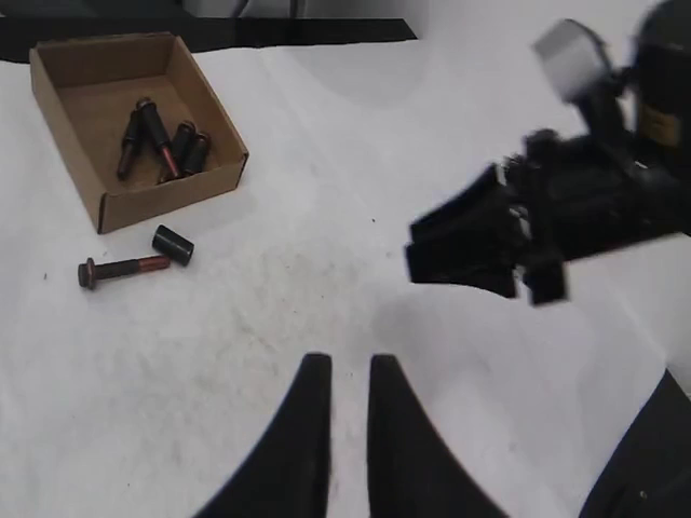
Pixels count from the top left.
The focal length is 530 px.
The camera is separated from pixel (134, 192) by 40 cm.
Measured from the camera, pixel (127, 146) is 46 cm away.
Relative to the camera, pixel (539, 373) sits at a depth of 51 cm.
Pixel (439, 186) is more remote from the camera than pixel (544, 233) by 34 cm.
From pixel (127, 146) to pixel (539, 373) it is 43 cm.
In this image, the depth of pixel (79, 474) is roughly 32 cm.
From where the picture was taken, pixel (143, 428) is about 34 cm away.
